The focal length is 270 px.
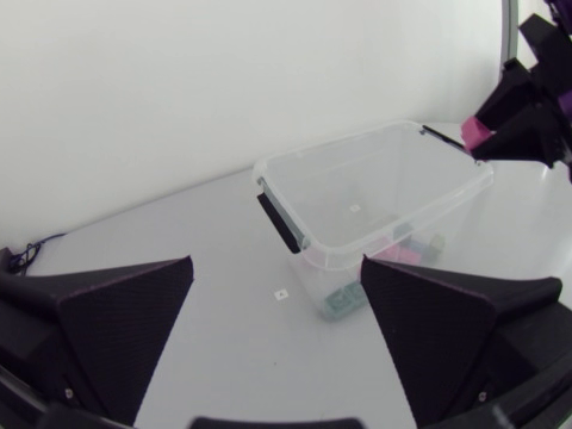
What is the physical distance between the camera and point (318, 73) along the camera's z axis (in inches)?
24.21

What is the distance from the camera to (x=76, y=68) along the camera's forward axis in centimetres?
36.8

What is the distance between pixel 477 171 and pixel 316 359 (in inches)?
13.13

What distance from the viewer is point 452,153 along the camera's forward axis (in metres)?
0.343

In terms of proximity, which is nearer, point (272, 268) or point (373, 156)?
point (373, 156)

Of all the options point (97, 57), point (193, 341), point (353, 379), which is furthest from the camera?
point (97, 57)

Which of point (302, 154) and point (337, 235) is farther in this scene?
point (337, 235)

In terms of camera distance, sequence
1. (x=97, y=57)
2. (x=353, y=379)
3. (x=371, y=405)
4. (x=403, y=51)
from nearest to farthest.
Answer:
(x=371, y=405) → (x=353, y=379) → (x=97, y=57) → (x=403, y=51)

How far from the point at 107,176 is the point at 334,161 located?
1.686 ft

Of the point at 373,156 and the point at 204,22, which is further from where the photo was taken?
the point at 204,22

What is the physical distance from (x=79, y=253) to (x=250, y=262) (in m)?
0.418

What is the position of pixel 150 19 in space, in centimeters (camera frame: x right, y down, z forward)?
(-27.0, -38.6, 38.6)

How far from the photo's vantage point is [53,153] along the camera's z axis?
0.434 metres

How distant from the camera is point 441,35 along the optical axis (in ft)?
2.252

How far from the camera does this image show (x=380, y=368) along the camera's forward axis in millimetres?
284

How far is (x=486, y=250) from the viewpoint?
38.8cm

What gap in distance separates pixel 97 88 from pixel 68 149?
0.513ft

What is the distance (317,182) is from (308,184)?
0.051 ft

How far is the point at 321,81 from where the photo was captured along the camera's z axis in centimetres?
63.1

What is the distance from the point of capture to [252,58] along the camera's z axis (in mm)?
531

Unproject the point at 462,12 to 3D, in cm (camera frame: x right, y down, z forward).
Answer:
(70.9, -76.4, 65.7)

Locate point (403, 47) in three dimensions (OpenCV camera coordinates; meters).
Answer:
(0.371, -0.508, 0.661)

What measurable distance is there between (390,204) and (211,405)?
0.433m
